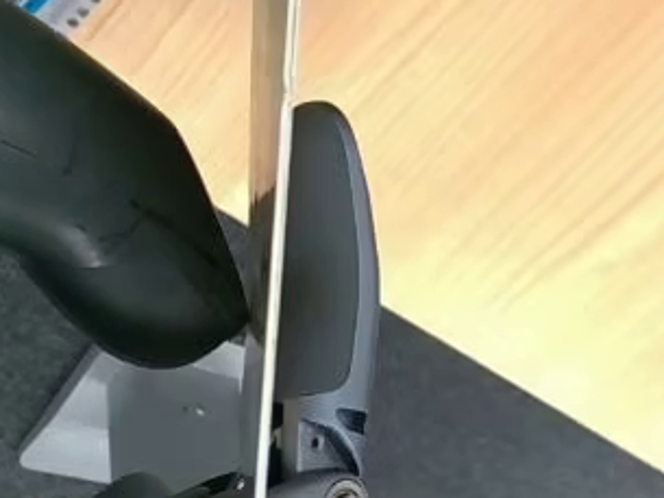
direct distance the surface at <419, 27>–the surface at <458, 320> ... 5.2 inches.
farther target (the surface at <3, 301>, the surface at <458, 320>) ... The surface at <3, 301>.
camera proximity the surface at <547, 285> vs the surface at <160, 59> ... The surface at <160, 59>.
